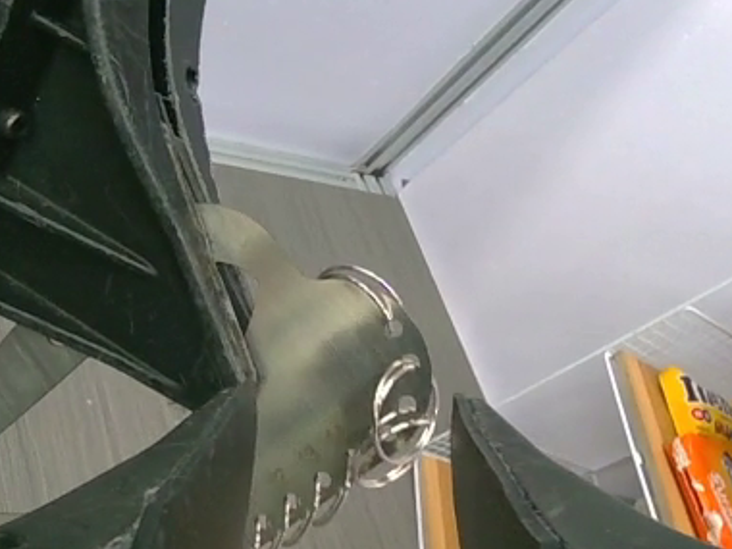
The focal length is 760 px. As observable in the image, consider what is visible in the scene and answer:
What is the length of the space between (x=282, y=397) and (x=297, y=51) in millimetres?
712

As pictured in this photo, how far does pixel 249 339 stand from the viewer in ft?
0.568

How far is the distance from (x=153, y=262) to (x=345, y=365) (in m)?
0.048

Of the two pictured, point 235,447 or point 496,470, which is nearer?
point 496,470

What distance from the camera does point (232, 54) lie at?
31.48 inches

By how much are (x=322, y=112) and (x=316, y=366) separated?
798 mm

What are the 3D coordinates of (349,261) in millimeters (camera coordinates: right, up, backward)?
(-19, 15, -871)

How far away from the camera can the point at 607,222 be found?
824mm

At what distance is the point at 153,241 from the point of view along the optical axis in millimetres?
167

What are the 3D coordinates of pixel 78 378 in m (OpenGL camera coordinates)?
(-0.220, -0.080, -0.571)

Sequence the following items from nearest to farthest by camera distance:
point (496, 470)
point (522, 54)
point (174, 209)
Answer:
1. point (496, 470)
2. point (174, 209)
3. point (522, 54)

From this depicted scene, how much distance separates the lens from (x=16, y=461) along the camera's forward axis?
0.506 m

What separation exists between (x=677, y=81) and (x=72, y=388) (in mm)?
647

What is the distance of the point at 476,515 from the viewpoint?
105 millimetres

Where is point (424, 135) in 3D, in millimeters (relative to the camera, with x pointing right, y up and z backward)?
(77, 182, -1007)

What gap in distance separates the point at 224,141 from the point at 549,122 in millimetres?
375

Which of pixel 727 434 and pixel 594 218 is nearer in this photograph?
pixel 727 434

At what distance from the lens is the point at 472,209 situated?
0.952m

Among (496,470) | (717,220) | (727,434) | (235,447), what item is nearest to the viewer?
(496,470)

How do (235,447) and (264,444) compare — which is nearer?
(235,447)

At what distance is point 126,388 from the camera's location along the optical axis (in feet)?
1.943

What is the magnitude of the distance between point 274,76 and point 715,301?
1.690 feet

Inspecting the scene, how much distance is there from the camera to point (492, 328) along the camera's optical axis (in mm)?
919
